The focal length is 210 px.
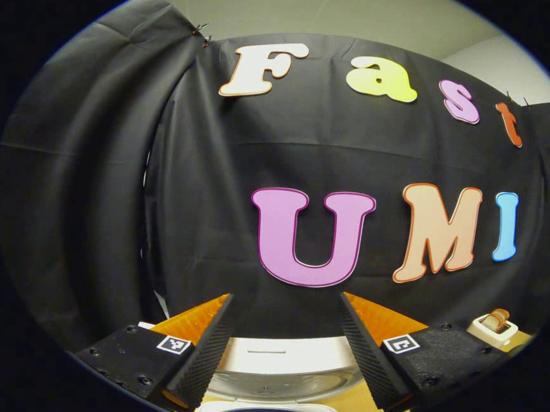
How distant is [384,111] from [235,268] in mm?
634

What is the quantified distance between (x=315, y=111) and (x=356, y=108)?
11.8 cm

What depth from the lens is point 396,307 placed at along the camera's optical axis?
426mm

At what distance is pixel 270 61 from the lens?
1.781 ft

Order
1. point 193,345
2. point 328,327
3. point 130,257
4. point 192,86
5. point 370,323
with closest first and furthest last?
point 193,345 < point 370,323 < point 130,257 < point 328,327 < point 192,86

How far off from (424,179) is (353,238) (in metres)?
0.265

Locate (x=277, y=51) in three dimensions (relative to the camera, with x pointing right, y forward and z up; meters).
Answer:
(-0.003, 0.545, 0.652)

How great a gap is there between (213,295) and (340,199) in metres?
0.439

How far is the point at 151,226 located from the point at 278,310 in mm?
420

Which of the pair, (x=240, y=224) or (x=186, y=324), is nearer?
(x=186, y=324)

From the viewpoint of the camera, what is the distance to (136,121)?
40.2 centimetres

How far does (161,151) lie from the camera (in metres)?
0.483

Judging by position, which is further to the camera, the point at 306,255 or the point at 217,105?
the point at 217,105

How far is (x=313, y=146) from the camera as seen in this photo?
0.484 meters

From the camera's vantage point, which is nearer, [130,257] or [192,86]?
[130,257]

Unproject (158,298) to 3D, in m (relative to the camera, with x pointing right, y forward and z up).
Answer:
(-0.357, 0.480, -0.316)

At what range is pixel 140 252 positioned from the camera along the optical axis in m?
0.434

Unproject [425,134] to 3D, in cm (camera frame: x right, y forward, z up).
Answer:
(42.6, 42.6, 23.4)

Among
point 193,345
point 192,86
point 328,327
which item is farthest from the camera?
point 192,86

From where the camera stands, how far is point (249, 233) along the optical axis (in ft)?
1.634

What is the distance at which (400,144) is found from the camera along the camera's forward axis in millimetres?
439

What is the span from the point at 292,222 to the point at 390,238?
248 mm

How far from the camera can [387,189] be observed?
440mm
